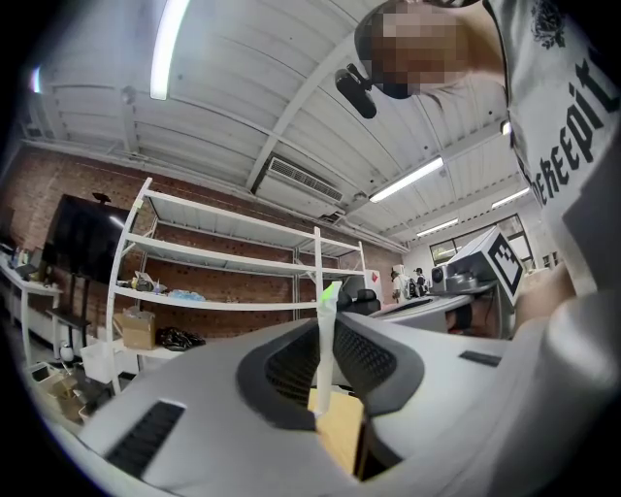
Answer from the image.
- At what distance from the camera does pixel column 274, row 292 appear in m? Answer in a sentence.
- It's 1.82 m away.
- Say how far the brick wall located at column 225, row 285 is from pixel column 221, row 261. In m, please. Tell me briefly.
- Estimated: 0.36 m.
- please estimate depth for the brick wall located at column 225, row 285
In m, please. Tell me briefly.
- 1.48 m from the camera.
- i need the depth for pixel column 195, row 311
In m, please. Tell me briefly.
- Close to 1.20 m.
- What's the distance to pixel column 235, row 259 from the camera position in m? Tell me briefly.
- 1.11 m from the camera.
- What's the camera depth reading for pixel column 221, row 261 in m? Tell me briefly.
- 1.29 m.
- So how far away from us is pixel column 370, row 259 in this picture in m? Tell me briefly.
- Close to 3.53 m.
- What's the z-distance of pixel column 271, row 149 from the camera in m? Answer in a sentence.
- It's 1.40 m away.
